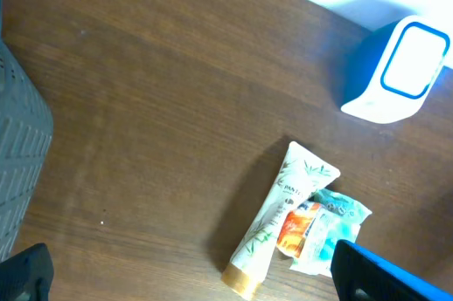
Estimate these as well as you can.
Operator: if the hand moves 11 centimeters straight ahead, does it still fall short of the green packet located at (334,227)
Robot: Yes.
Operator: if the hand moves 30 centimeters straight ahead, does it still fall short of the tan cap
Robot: No.
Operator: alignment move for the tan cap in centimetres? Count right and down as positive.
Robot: (6.3, 22.4)
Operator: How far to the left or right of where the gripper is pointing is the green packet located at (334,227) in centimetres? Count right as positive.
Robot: 18.3
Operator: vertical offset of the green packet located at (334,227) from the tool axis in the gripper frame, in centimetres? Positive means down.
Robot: 17.0
